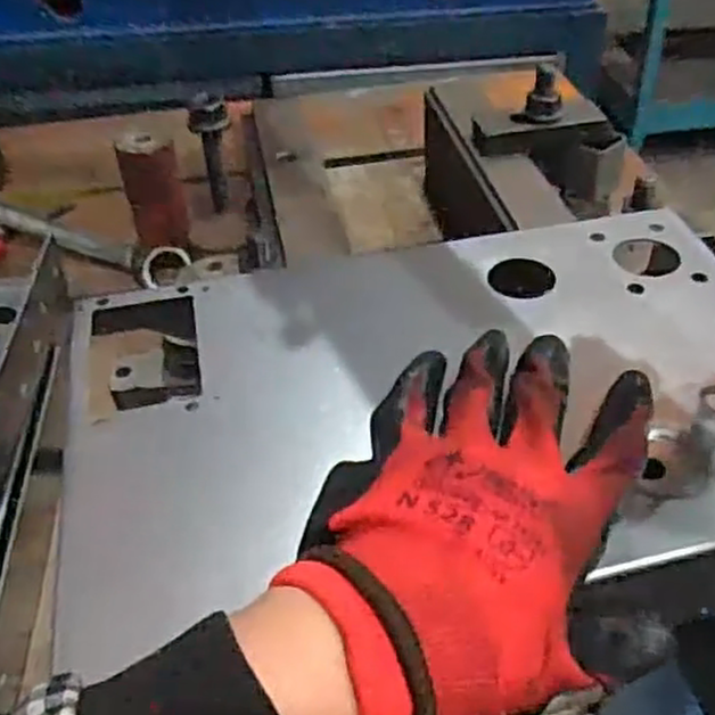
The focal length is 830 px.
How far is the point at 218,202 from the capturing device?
57.6cm

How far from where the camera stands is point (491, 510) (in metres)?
0.254

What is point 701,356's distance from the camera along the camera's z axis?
1.106ft

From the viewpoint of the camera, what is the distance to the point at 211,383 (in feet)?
1.152

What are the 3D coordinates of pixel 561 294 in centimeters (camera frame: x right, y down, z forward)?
(9.6, -2.9, 38.3)

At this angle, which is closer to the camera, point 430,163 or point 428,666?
point 428,666

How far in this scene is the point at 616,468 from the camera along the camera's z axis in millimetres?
282

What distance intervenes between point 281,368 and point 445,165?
385 millimetres

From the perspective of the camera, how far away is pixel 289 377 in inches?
13.83

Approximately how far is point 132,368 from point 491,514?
0.871 feet

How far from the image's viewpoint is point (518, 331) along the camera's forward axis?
1.188 ft

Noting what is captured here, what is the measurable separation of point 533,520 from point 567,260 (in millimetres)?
183

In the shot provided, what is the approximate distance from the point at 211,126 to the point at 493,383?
0.310 meters

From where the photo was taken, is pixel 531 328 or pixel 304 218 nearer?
pixel 531 328

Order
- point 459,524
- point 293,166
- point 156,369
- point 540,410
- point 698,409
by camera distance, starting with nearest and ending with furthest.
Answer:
point 459,524 < point 540,410 < point 698,409 < point 156,369 < point 293,166

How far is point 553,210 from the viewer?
53.0 cm

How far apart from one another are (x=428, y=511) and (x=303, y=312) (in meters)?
0.153

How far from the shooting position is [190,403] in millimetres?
346

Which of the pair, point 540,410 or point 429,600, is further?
point 540,410

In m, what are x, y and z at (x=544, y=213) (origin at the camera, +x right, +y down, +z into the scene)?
(0.121, -0.092, 0.526)

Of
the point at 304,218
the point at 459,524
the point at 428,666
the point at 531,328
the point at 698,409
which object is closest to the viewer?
the point at 428,666

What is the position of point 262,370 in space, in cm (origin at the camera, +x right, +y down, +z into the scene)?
(-3.9, 0.6, 35.5)
